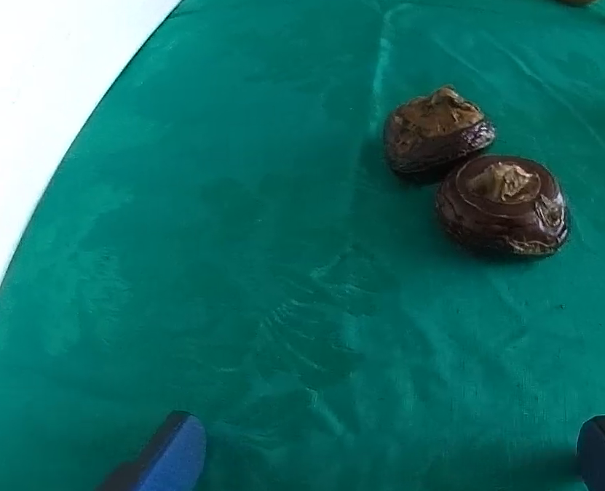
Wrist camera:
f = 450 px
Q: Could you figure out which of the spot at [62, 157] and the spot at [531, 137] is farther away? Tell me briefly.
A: The spot at [62, 157].
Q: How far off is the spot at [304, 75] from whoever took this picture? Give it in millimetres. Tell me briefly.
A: 231 mm.
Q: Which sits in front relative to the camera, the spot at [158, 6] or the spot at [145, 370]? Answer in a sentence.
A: The spot at [145, 370] is nearer the lens.
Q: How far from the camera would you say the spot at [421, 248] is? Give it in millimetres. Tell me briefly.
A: Approximately 145 mm.
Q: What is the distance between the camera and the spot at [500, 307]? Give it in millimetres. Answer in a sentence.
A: The depth is 127 mm.
